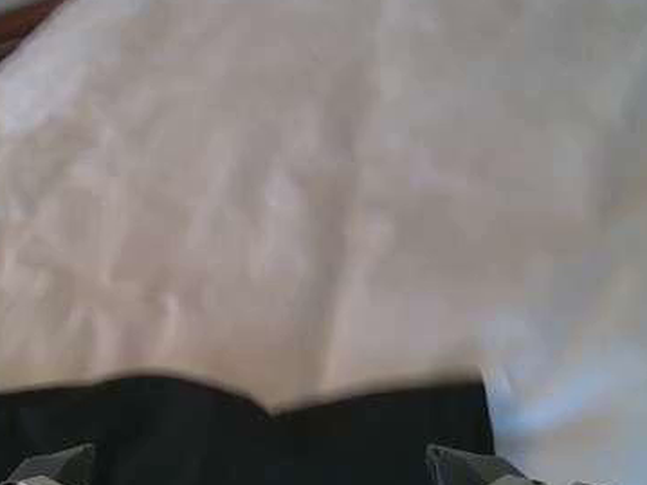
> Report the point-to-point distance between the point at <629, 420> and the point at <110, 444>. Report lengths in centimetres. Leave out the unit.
22.9
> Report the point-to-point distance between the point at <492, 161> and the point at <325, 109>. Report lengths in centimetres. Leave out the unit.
17.2
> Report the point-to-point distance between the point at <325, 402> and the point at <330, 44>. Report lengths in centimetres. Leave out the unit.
47.4
